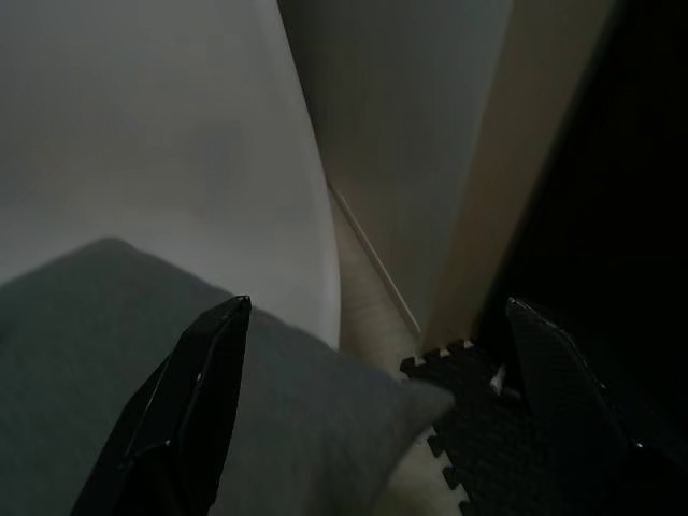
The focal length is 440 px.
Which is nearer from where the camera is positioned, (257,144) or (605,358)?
(605,358)

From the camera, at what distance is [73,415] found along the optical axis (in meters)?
0.265

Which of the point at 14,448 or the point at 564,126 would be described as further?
the point at 564,126

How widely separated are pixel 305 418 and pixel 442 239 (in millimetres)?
441

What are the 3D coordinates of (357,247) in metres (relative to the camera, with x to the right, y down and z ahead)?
(0.028, -0.012, 0.981)

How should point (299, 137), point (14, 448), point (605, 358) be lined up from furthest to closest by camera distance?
point (299, 137) → point (14, 448) → point (605, 358)

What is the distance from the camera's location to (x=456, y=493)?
0.685m

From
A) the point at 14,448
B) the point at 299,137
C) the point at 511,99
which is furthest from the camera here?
the point at 511,99

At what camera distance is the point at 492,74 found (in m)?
0.459

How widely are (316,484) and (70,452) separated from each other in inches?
5.69

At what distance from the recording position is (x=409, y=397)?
292 millimetres

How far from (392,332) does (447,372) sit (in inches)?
5.00

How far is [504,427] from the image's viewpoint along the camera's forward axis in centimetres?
72.2

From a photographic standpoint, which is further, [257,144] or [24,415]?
[257,144]

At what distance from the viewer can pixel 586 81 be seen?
0.484 metres

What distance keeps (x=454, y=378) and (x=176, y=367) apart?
2.500 feet

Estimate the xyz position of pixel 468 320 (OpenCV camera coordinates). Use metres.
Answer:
(0.228, 0.125, 0.802)

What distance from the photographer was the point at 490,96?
47.9 centimetres

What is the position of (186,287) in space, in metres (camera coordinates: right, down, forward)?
(-0.131, 0.029, 0.358)

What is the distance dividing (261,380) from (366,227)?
671mm

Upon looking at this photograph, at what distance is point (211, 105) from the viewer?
0.429 meters

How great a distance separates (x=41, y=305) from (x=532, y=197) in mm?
584

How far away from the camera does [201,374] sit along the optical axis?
0.255ft
